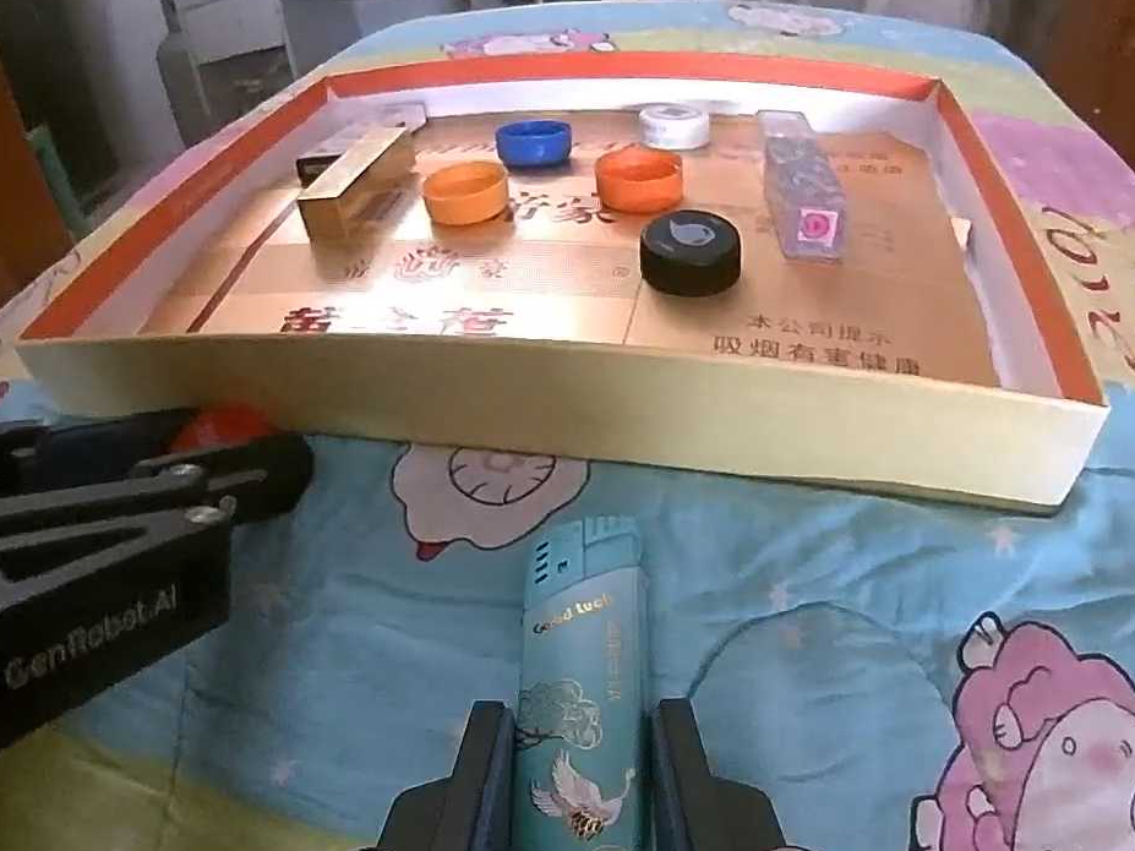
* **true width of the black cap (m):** 0.028
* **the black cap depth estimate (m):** 0.202
